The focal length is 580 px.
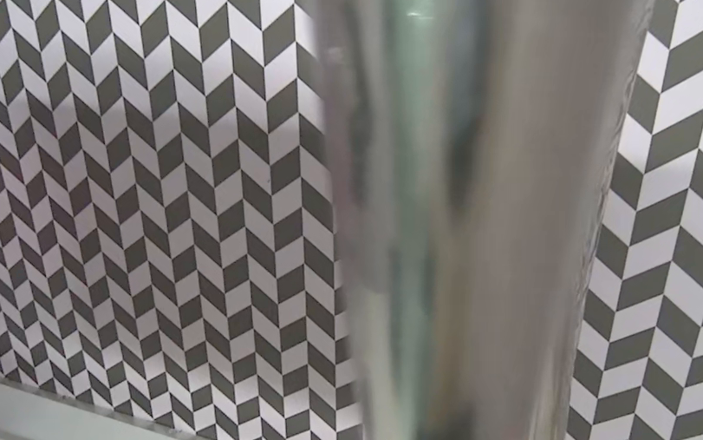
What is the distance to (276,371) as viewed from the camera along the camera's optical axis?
46.1 cm

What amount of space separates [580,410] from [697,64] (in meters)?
0.200

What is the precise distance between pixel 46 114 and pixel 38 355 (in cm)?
22.5

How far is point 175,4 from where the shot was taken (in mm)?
430

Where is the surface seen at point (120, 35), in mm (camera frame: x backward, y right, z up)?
(-456, -163, 117)

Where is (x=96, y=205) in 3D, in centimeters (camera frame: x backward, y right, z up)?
(-50.2, -20.8, 0.7)

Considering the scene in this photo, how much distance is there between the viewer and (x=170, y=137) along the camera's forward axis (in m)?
0.456

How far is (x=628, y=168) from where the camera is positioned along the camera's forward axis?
327 millimetres

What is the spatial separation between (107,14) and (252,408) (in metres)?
0.297

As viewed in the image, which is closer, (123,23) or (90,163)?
(123,23)

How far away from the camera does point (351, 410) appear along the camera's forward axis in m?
0.438

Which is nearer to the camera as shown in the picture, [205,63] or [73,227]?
[205,63]

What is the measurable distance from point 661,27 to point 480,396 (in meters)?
0.318

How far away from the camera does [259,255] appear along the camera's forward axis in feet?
1.453

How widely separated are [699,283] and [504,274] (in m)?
0.322

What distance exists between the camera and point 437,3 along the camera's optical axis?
7.8 centimetres

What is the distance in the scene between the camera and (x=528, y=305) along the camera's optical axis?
0.063 metres

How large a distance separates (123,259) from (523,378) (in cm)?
49.5

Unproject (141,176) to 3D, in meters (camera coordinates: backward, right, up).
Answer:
(-0.474, -0.161, 0.027)

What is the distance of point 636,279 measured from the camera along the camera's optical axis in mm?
335
